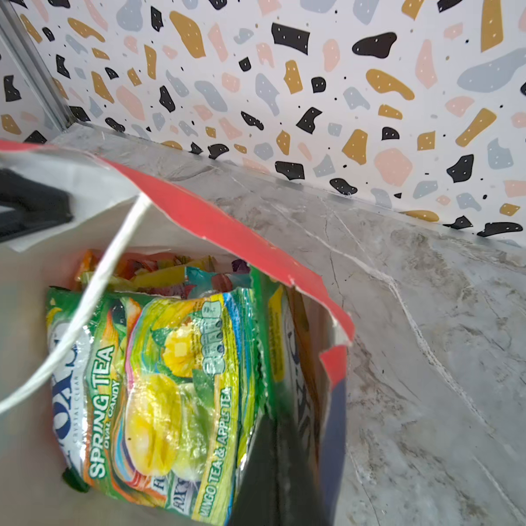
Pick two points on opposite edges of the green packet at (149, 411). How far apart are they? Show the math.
True span ≈ 10.6 cm
Edges: (127, 500), (179, 299)
Span in pixels = √((179 − 127)² + (500 − 299)²) = 208 px
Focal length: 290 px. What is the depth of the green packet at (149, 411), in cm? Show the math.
Depth = focal length × true span ÷ span in pixels = 290 × 10.6 ÷ 208 = 14.8 cm
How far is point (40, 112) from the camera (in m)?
0.63
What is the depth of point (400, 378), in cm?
33.3
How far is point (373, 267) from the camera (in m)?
0.42
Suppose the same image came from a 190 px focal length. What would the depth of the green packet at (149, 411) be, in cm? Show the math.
Depth = focal length × true span ÷ span in pixels = 190 × 10.6 ÷ 208 = 9.7 cm
